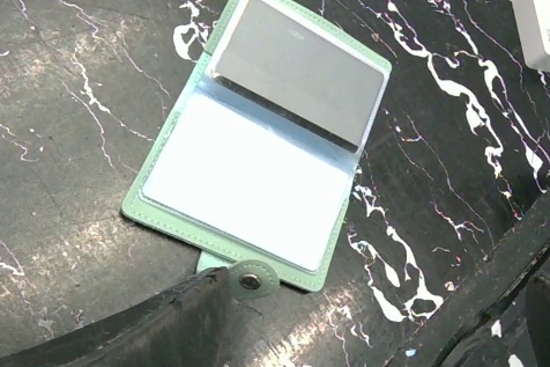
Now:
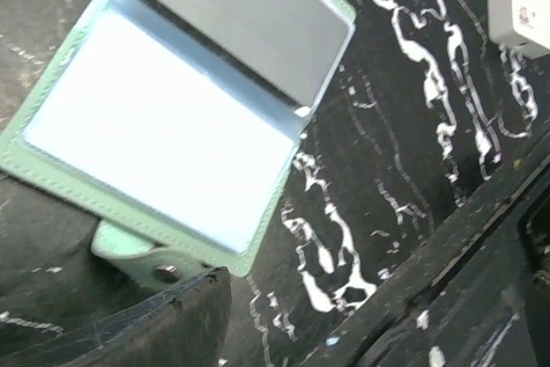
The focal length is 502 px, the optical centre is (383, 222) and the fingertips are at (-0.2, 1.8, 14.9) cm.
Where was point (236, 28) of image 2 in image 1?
[290, 90]
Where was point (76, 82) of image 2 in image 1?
[176, 149]
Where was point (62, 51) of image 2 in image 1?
[165, 128]
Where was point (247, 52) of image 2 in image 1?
[301, 108]
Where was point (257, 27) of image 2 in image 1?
[306, 87]
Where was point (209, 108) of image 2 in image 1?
[276, 155]
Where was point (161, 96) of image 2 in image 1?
[238, 151]
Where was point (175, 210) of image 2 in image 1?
[256, 238]
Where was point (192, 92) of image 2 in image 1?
[262, 146]
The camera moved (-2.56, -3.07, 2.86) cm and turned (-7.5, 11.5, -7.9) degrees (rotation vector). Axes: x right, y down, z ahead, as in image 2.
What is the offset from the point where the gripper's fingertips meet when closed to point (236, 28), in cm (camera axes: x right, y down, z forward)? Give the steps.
Match in image 1: (290, 90)
Lens distortion: small
Corrected for the turn = (290, 90) rotated by (7.5, -11.5, 7.9) degrees = (200, -14)
Disparity in y = -14 - 28 = -42 px
Pixels from centre = -14 - 222 = -236 px
Depth = (focal length * move down - pixels from centre * move ahead) / disparity = (502 * (-3.07) - (-236) * 2.86) / (-42) = (-1541.14 - (-674.96)) / (-42) = -866.18 / (-42) = 20.6 cm
Right of the camera = (x - centre x) * depth / focal length = (236 - 383) * 20.6 / 502 = -6.0 cm
Down from the camera = (y - centre y) * depth / focal length = (28 - 222) * 20.6 / 502 = -8.0 cm
From the fingertips = (right, down, depth) - fingertips = (-6.0, -8.0, 20.6) - (-0.2, 1.8, 14.9) = (-5.8, -9.8, 5.7) cm
Between the fingers? no
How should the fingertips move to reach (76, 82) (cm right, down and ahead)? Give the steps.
Match in image 1: (176, 149)
Lens distortion: small
Corrected for the turn = (176, 149) rotated by (7.5, -11.5, 7.9) degrees = (55, 28)
Disparity in y = 28 - 82 = -54 px
Pixels from centre = 28 - 222 = -194 px
Depth = (focal length * move down - pixels from centre * move ahead) / disparity = (502 * (-3.07) - (-194) * 2.86) / (-54) = (-1541.14 - (-554.84)) / (-54) = -986.3 / (-54) = 18.3 cm
Right of the camera ≈ -11.4 cm
Down from the camera ≈ -5.1 cm
From the fingertips = (right, down, depth) - fingertips = (-11.4, -5.1, 18.3) - (-0.2, 1.8, 14.9) = (-11.2, -6.9, 3.4) cm
Between the fingers? no
